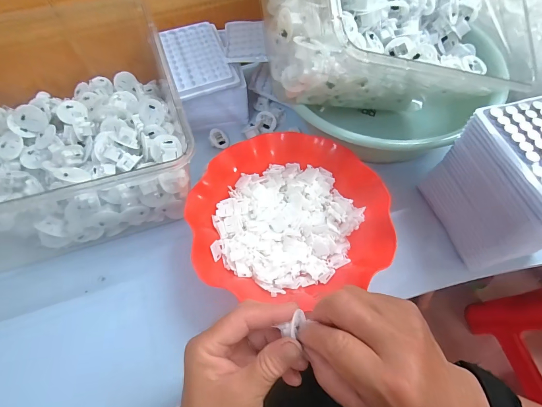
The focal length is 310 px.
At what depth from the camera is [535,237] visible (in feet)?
0.920

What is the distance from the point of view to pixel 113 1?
0.428m

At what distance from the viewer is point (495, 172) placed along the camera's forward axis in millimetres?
303

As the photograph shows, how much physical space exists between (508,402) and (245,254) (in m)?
0.244

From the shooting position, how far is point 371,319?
0.611 ft

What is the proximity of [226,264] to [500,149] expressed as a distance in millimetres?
300

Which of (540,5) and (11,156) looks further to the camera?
(540,5)

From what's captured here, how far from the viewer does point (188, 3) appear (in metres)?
0.463

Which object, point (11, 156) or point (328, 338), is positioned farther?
point (11, 156)

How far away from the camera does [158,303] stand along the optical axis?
35.4 cm

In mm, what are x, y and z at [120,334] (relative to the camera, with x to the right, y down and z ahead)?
(-166, 145, 337)

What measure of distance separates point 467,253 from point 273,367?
28.4cm

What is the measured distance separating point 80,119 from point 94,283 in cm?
19.2

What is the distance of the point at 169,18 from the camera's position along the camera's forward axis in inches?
18.31

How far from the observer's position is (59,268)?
0.366 meters

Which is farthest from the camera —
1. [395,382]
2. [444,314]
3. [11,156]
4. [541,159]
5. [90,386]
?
[444,314]

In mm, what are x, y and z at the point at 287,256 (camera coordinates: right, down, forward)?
(20, 63, 365)

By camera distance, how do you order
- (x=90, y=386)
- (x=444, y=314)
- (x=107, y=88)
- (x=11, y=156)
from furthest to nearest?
1. (x=444, y=314)
2. (x=107, y=88)
3. (x=11, y=156)
4. (x=90, y=386)

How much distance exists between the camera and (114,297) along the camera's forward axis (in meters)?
0.356

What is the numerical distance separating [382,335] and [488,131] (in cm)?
24.4

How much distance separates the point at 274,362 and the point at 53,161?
31.7cm

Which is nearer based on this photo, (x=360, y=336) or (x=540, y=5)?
(x=360, y=336)

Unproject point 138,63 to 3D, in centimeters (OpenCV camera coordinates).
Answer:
(-22.1, -23.4, 50.9)
